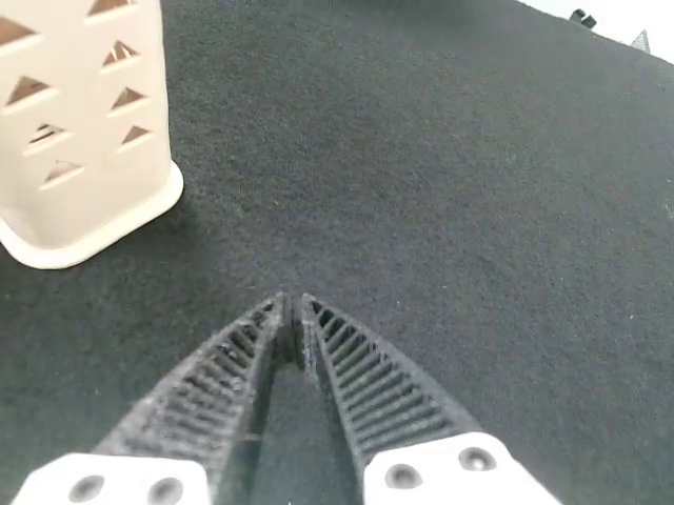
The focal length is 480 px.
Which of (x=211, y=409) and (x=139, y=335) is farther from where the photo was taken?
(x=139, y=335)

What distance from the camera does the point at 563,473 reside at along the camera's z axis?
181 millimetres

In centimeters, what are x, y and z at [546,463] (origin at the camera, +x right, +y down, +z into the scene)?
(8.1, 8.3, 18.2)

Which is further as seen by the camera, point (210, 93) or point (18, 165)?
point (210, 93)

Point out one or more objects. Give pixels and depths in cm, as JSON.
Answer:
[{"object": "basket", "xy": [90, 137], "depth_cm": 15.5}]

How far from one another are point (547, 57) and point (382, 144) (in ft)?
0.561

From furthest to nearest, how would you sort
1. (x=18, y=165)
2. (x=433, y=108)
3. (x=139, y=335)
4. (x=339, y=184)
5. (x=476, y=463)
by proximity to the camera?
1. (x=433, y=108)
2. (x=339, y=184)
3. (x=139, y=335)
4. (x=18, y=165)
5. (x=476, y=463)

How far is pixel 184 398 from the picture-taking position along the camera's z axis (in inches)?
3.71

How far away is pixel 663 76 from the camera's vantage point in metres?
0.369

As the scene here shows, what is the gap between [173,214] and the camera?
0.207 meters

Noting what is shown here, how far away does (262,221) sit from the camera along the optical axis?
21.5 centimetres

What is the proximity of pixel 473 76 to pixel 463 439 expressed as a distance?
277 mm

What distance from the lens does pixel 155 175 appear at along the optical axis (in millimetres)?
194

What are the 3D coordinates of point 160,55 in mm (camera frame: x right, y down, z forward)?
(-56, -63, 158)

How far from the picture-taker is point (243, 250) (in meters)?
0.205

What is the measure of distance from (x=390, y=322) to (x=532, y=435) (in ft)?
0.226

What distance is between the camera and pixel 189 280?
7.56 inches

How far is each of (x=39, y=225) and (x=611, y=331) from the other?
0.794 feet
